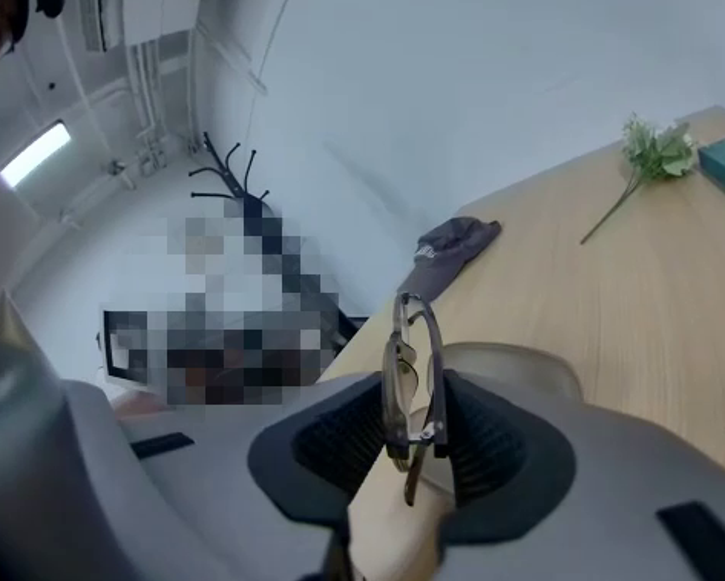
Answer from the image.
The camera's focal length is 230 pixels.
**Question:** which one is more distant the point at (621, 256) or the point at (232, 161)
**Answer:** The point at (232, 161)

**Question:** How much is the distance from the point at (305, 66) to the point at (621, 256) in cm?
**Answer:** 154.3 centimetres

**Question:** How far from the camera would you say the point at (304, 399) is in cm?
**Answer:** 8.7 centimetres

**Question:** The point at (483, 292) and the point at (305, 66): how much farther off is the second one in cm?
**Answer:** 55.5 centimetres

